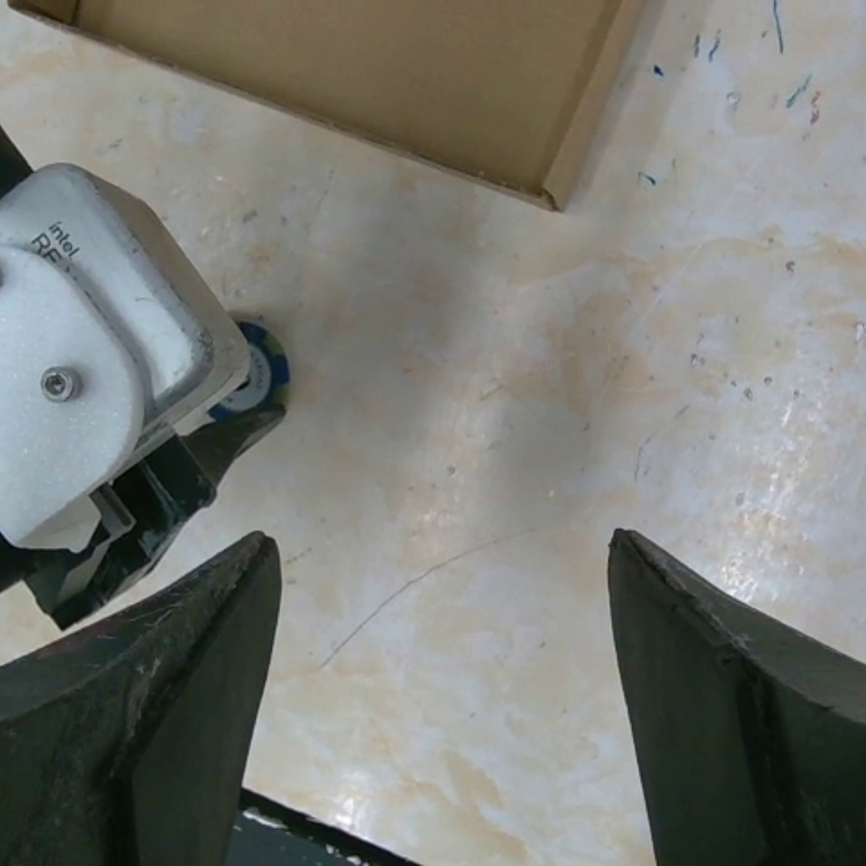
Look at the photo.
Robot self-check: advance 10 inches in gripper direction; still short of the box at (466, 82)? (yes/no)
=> No
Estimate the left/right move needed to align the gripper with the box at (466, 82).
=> Right: 0.2 inches
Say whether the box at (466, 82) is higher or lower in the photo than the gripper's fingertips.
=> Higher
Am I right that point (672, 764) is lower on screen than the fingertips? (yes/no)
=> Yes
